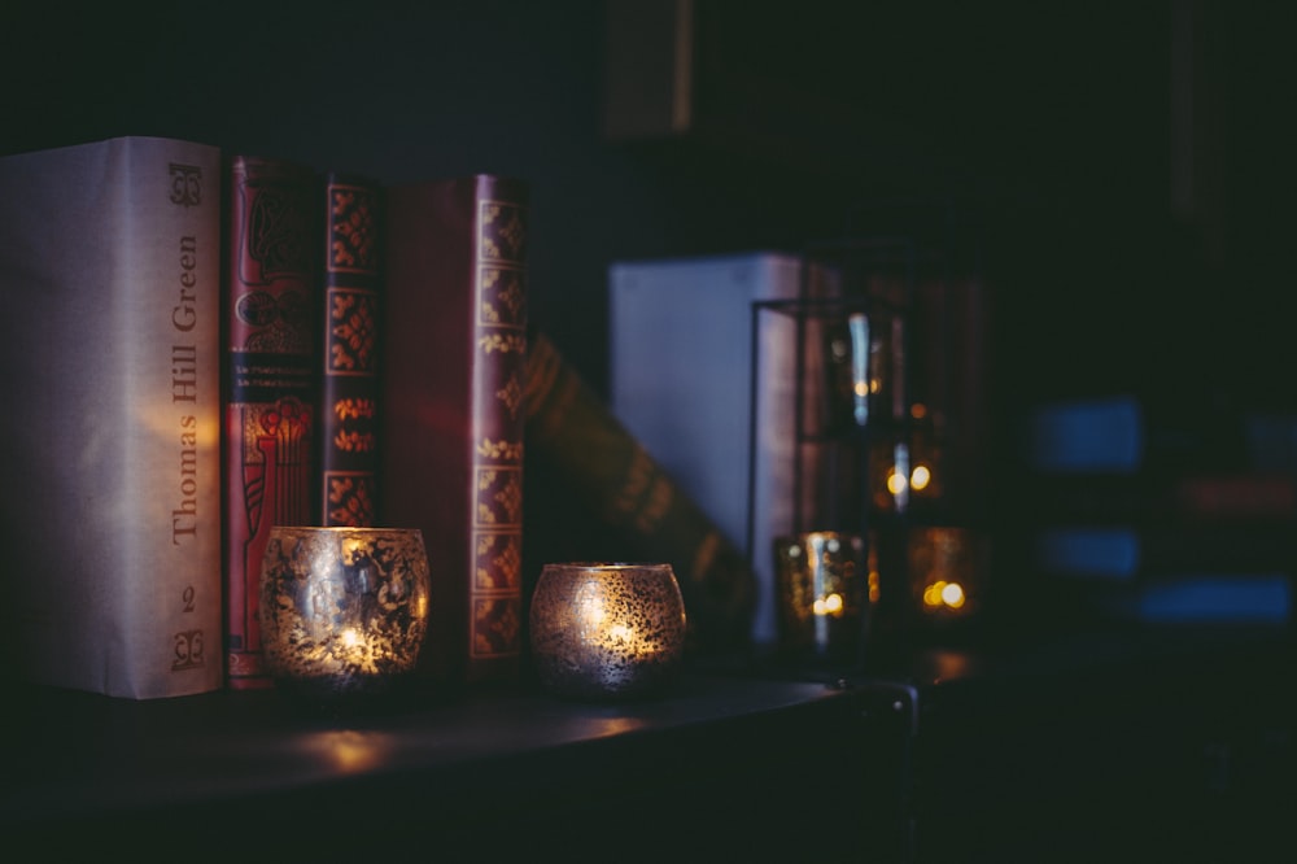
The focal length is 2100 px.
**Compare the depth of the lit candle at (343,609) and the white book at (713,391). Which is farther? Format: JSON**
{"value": "white book"}

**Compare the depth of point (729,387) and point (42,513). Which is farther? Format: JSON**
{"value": "point (729,387)"}

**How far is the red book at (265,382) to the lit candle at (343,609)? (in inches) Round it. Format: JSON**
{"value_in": 5}

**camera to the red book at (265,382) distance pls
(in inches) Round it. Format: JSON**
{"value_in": 36}

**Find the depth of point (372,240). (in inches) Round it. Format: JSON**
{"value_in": 37}

